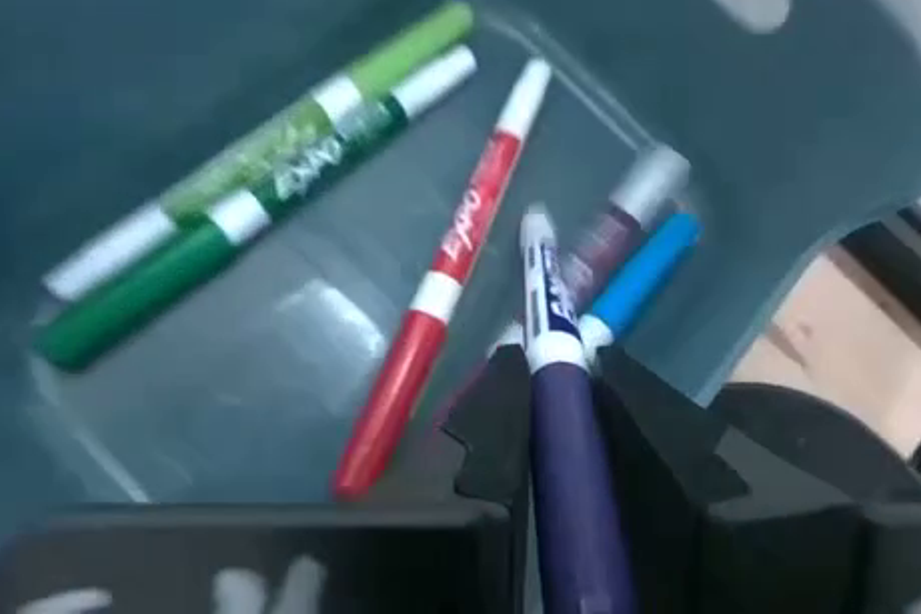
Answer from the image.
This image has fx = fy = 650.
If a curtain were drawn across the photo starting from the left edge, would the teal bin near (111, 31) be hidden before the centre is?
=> yes
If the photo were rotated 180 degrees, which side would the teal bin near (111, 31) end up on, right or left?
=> right
